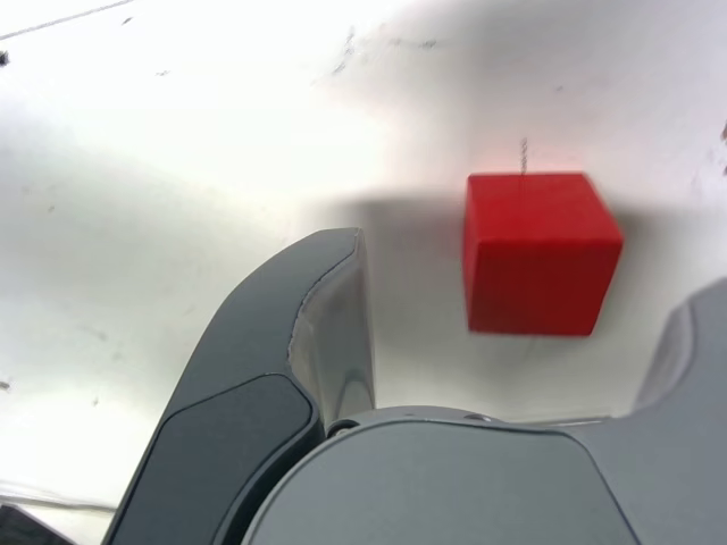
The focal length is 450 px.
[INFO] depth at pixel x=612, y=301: 18 centimeters
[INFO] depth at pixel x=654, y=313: 18 centimeters
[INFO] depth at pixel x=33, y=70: 15 centimeters
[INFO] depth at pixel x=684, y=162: 14 centimeters
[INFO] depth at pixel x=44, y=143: 17 centimeters
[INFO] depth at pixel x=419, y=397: 24 centimeters
